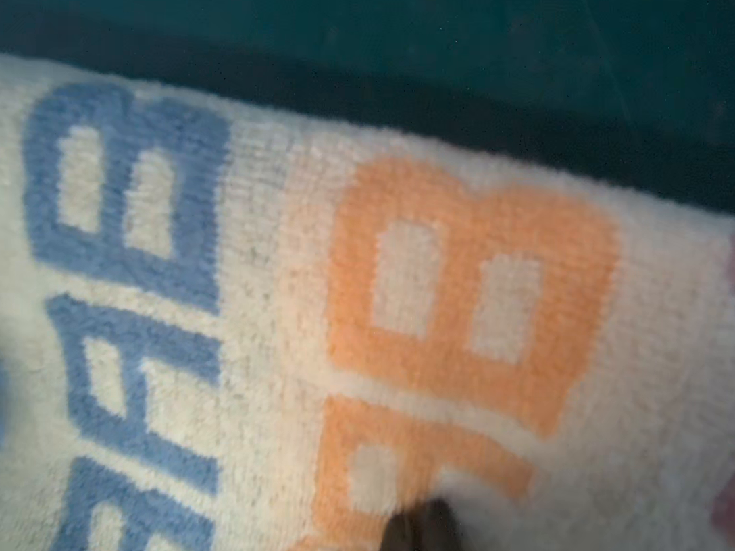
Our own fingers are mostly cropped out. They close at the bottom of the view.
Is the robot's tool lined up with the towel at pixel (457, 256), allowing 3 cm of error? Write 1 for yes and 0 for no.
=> 0
